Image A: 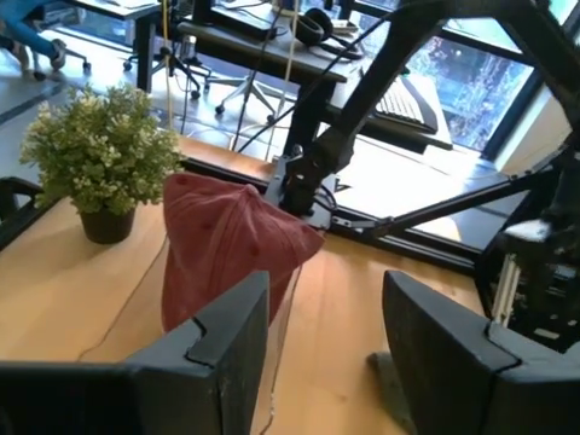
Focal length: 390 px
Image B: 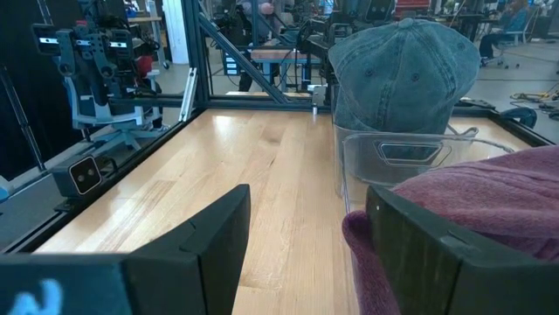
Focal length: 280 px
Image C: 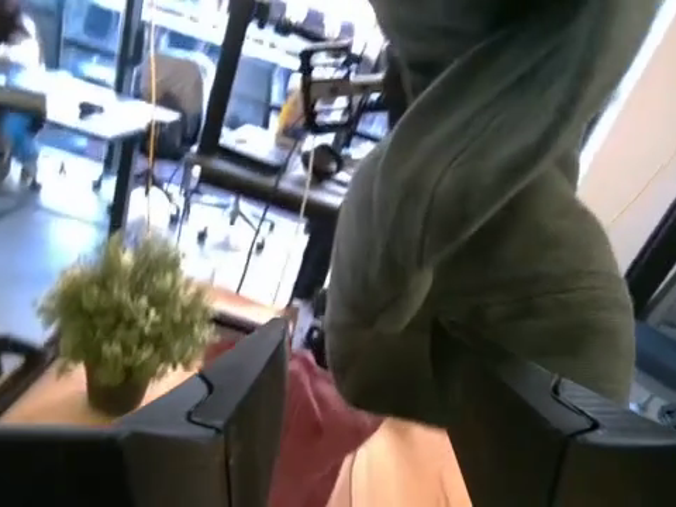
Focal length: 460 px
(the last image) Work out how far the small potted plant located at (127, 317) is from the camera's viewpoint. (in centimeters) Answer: 43.8 cm.
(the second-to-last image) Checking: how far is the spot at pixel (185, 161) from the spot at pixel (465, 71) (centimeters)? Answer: 44.1 cm.
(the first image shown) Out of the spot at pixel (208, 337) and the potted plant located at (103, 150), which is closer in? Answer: The spot at pixel (208, 337).
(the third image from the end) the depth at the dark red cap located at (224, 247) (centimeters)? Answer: 40.0 cm.
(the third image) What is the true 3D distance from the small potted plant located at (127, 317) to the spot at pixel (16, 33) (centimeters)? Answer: 296.0 cm.
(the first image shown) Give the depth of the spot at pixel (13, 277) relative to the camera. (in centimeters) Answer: 47.8 cm.
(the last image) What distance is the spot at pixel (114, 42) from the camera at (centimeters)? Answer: 304.8 cm.
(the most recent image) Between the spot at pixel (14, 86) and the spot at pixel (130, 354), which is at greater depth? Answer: The spot at pixel (14, 86).
